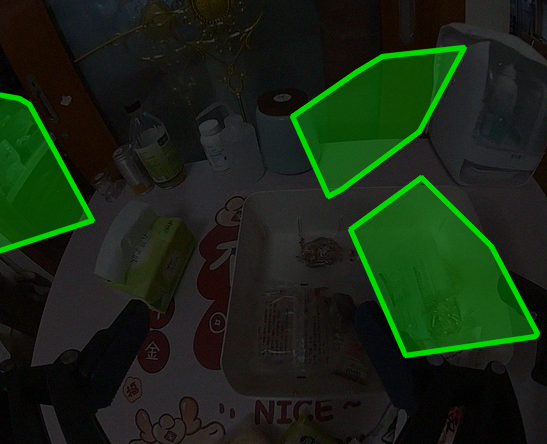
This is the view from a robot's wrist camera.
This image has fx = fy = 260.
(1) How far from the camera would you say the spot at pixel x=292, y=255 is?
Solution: 37.2 centimeters
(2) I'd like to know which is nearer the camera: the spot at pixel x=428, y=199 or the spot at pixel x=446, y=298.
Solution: The spot at pixel x=446, y=298
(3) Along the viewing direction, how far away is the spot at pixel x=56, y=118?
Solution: 43.0 centimeters
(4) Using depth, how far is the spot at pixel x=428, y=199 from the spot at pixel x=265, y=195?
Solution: 23.1 centimeters
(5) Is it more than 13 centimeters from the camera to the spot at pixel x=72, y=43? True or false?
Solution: True
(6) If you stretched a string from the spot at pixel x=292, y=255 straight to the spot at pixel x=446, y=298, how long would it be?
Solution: 22.1 centimeters
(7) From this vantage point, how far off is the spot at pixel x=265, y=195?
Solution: 33.6 centimeters
